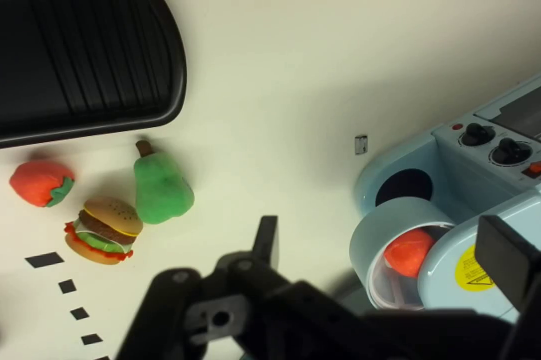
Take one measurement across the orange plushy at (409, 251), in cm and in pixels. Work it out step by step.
True span ~ 3.5 cm
Opposite edges: (391, 242), (424, 258)
Span in the image = sqrt((424 - 391)**2 + (258 - 242)**2) = 37 px
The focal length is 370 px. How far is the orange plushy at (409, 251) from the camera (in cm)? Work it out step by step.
Distance = focal length * true span / span in the image = 370 * 3.5 / 37 = 35.0 cm
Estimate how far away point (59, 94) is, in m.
0.379
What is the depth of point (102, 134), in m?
0.415
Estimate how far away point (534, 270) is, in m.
0.121
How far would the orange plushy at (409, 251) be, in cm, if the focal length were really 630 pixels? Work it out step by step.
Distance = focal length * true span / span in the image = 630 * 3.5 / 37 = 59.6 cm
